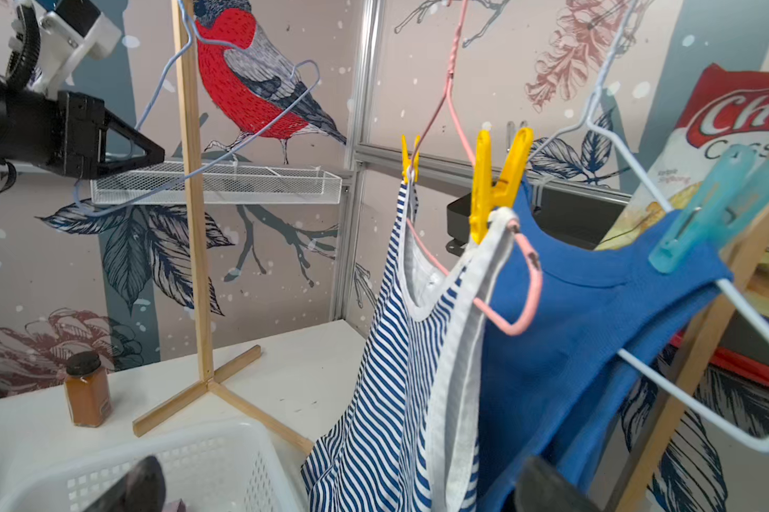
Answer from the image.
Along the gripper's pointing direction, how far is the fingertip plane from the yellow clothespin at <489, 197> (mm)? The yellow clothespin at <489, 197> is 117 mm ahead.
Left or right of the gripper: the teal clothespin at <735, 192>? Right, as far as I can tell.
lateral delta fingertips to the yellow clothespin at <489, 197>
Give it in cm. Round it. Approximately 8 cm to the right.
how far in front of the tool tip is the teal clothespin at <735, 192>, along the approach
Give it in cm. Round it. 8 cm forward.
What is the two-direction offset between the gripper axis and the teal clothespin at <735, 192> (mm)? The gripper should go 164 mm to the right and 49 mm up.
